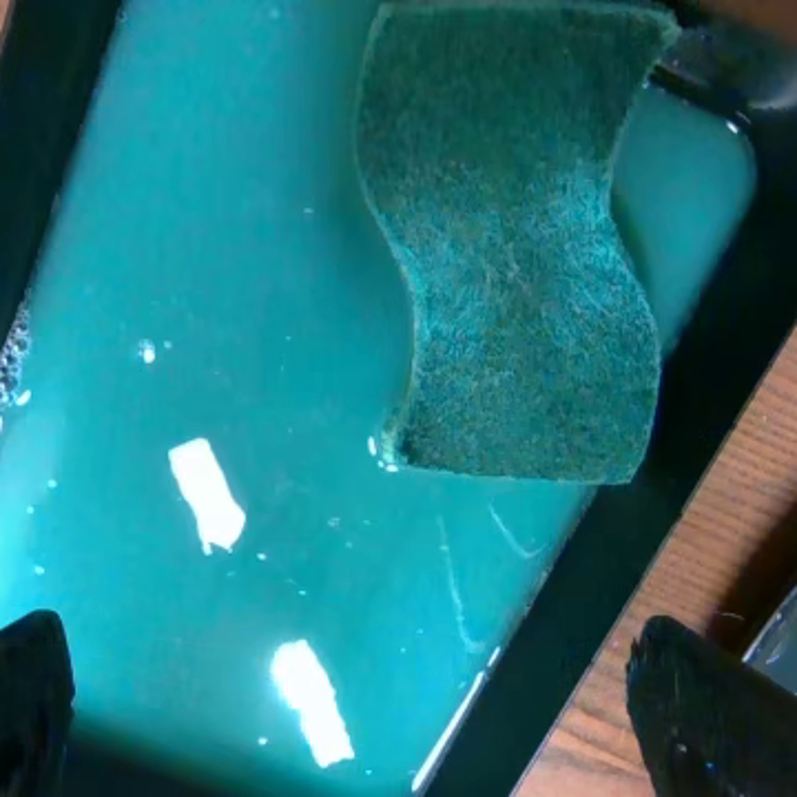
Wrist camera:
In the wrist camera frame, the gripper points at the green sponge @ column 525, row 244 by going up.
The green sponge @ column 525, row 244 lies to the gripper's right.
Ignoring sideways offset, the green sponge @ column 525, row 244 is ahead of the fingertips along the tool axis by ten centimetres.
